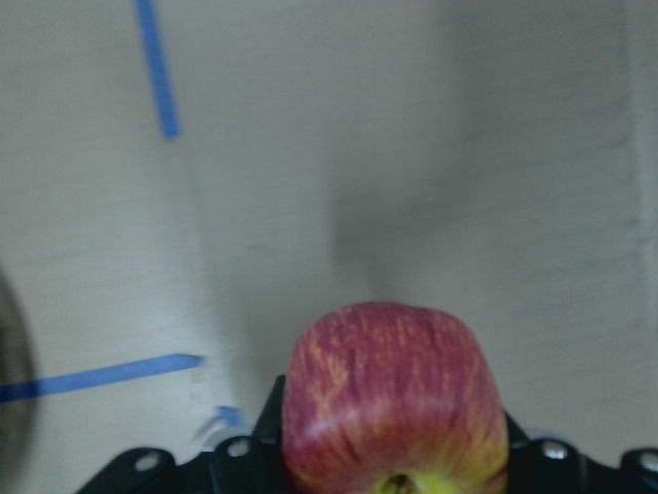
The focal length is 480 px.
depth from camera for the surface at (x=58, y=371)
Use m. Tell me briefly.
Looking through the camera, the surface at (x=58, y=371) is about 0.239 m away.

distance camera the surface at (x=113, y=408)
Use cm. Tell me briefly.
The z-distance from the camera to the surface at (x=113, y=408) is 24.1 cm.

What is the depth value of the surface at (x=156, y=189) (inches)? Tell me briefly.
The camera sees the surface at (x=156, y=189) at a depth of 9.0 in.

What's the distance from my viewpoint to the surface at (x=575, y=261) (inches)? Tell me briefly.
The camera sees the surface at (x=575, y=261) at a depth of 9.1 in.

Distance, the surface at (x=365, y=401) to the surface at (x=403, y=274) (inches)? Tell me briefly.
The surface at (x=365, y=401) and the surface at (x=403, y=274) sit about 5.0 in from each other.

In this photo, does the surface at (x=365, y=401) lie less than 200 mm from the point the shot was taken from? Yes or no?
yes

